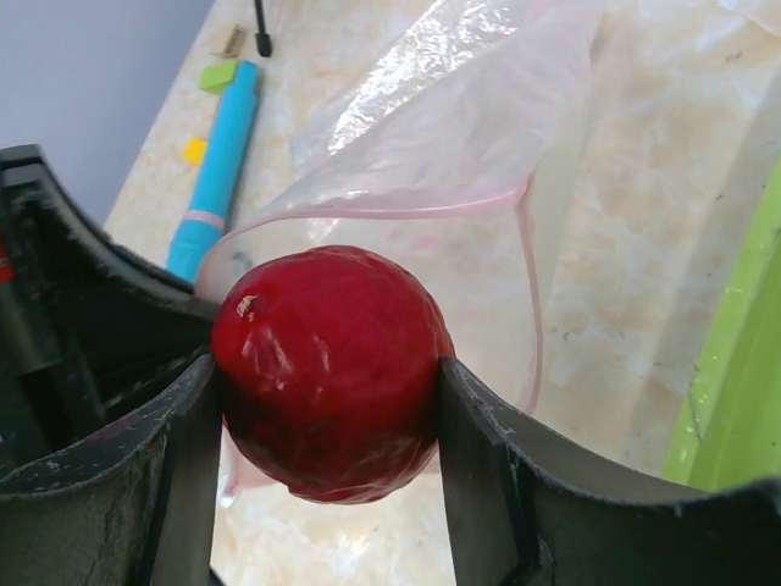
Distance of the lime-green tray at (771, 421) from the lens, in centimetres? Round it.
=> 23
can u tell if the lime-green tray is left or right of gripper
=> right
